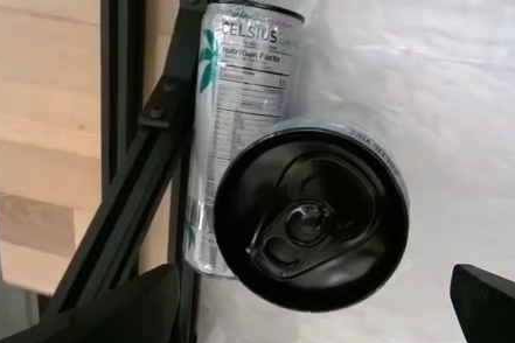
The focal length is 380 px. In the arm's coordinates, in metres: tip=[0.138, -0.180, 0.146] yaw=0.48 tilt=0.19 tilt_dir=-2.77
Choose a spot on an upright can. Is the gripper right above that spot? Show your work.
Upright can: pixel (308, 216)
Going straight down, the gripper lands at: (312, 275)
Offset right in the picture: about -0.001 m
Offset up in the picture: about 0.019 m
Picture right, in the arm's axes = (cos(yaw), sin(yaw)) = (cos(0.48), sin(0.48)) = (0.887, 0.462)
Picture up, in the arm's axes = (-sin(yaw), cos(yaw)) = (-0.462, 0.887)
Move = offset right * picture right + offset up * picture up = -0.001 * (0.887, 0.462) + 0.019 * (-0.462, 0.887) = (-0.010, 0.016) m
New position = tip + move = (0.138, -0.180) + (-0.010, 0.016) = (0.128, -0.164) m
Length of the move = sqrt((-0.010)^2 + 0.016^2) = 0.019 m
Lined up (within 0.02 m)? 0.019 < 0.02, so yes
